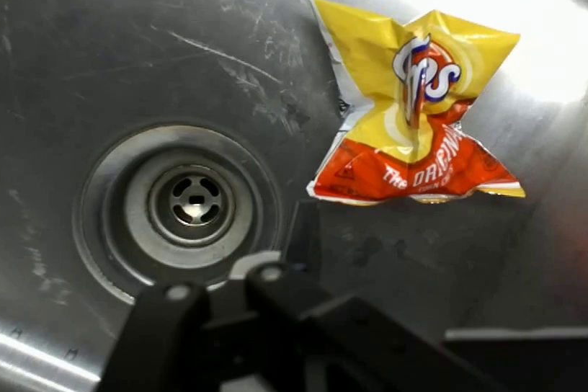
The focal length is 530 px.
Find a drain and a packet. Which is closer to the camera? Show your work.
Drain: pixel (176, 212), depth ~ 32.2 cm
Packet: pixel (413, 70), depth ~ 26.2 cm
Depths: 26.2 < 32.2
Answer: packet
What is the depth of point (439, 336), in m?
0.338
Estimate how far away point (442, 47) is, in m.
0.264
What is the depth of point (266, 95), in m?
0.301
